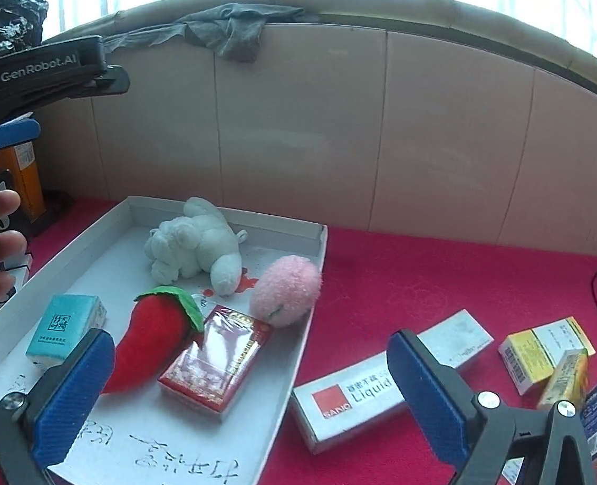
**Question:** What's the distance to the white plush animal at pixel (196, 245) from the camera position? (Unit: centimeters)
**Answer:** About 30 cm.

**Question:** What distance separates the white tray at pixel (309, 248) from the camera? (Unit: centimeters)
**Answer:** It's about 36 cm away.

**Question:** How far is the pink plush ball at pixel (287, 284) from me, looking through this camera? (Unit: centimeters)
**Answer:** The depth is 23 cm.

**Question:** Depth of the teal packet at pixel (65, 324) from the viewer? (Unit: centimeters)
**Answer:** Its depth is about 21 cm.

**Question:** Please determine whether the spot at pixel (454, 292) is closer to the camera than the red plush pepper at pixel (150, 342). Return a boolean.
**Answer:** False

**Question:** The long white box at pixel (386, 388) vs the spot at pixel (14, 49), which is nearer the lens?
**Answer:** The long white box at pixel (386, 388), I think.

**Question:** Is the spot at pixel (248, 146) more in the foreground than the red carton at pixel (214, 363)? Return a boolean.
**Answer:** False

